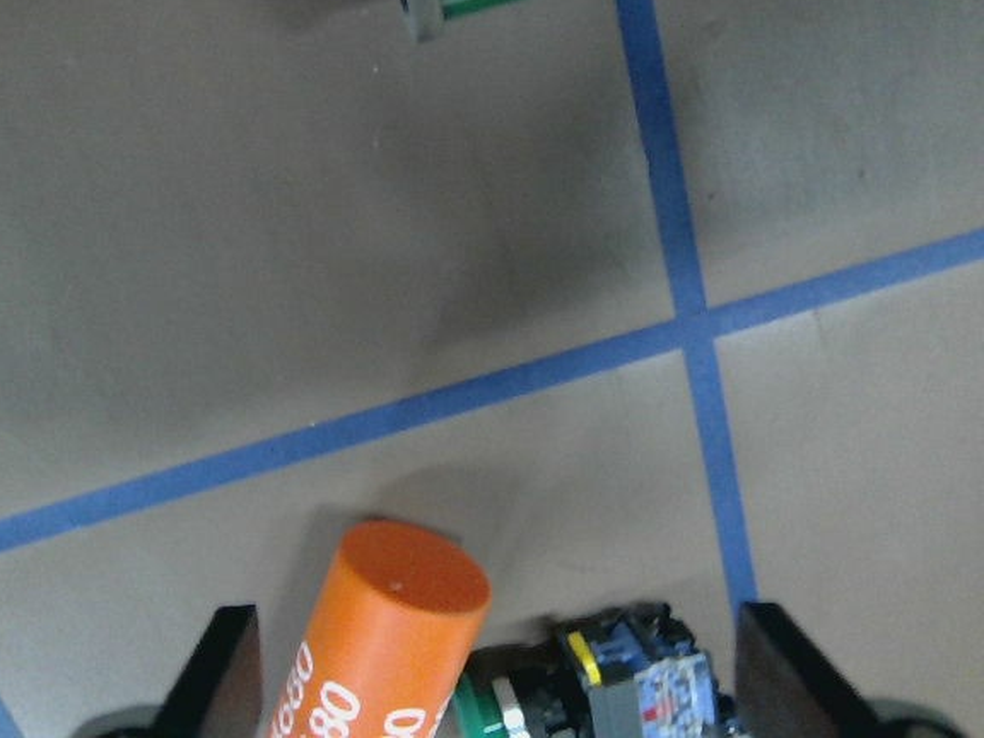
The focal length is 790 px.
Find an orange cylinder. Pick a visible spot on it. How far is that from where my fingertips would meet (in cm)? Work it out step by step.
Where the fingertips would meet: at (502, 615), depth ≈ 16.0 cm
Orange cylinder: at (405, 600), depth ≈ 20.4 cm
Forward = object depth - fingertip depth = 20.4 - 16.0 = 4.4 cm
Right of the fingertips ≈ -2.2 cm
Down from the fingertips ≈ 1.2 cm
Straight-line distance = √(forward² + right² + down²) = √(4.4² + (-2.2)² + 1.2²) = 5.1 cm
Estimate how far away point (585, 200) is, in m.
0.221
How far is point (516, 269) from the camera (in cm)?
22.4
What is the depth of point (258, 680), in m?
0.145
